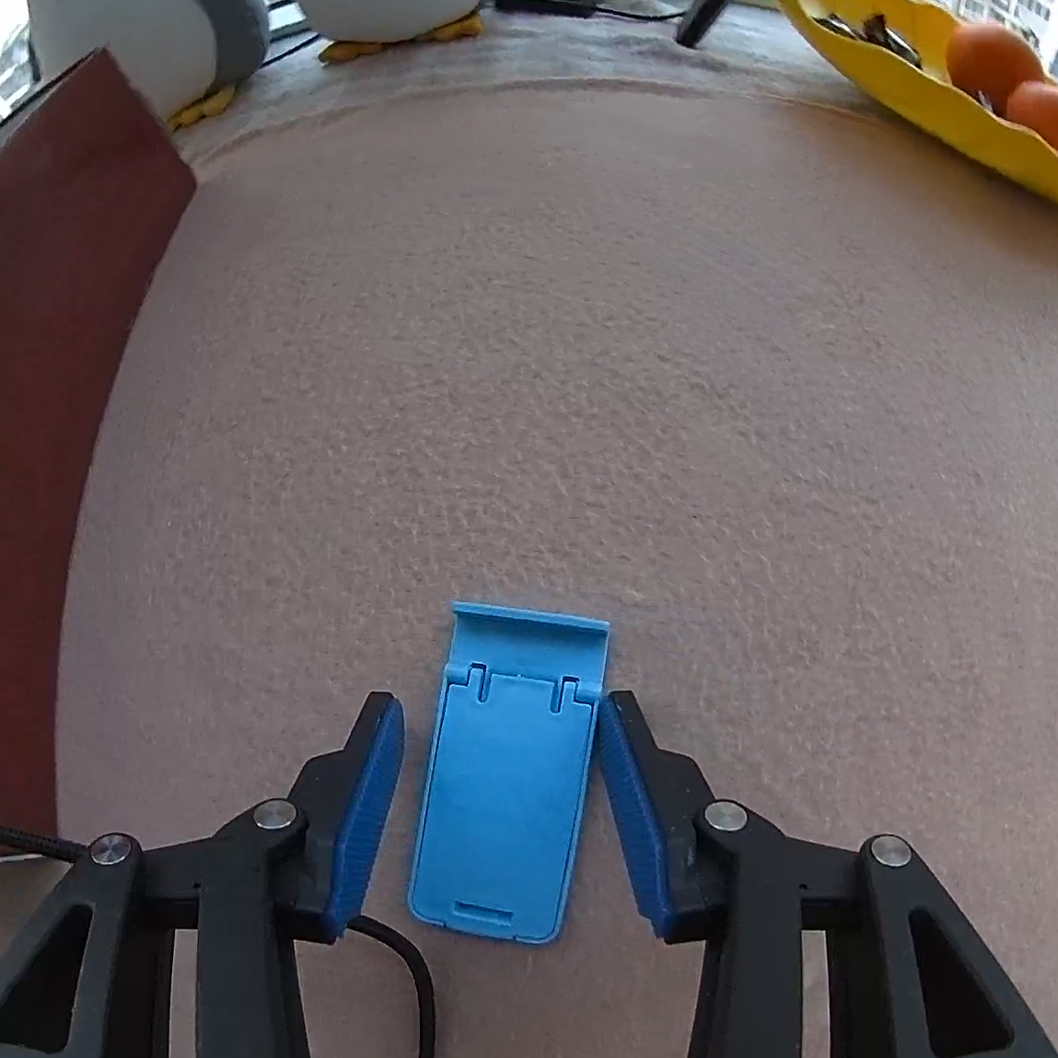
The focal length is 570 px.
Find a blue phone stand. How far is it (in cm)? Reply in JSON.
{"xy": [507, 773], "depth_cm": 11.7}
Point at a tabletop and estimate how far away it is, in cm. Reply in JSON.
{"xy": [680, 401], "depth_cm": 14.2}
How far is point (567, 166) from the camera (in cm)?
17.5
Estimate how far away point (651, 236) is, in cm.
16.0
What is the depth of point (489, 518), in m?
0.14
